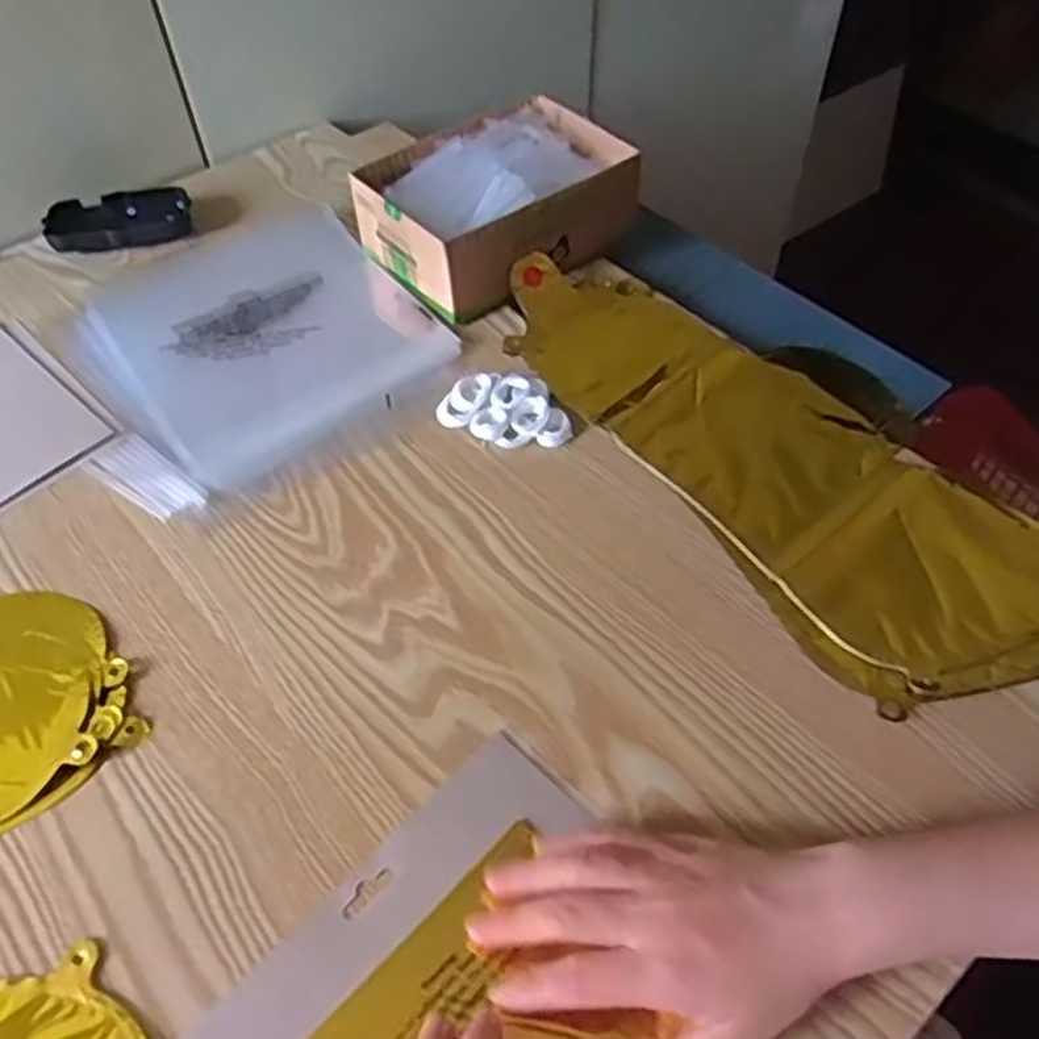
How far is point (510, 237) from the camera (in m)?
0.641
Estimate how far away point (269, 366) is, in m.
0.627
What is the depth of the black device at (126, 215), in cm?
70.7
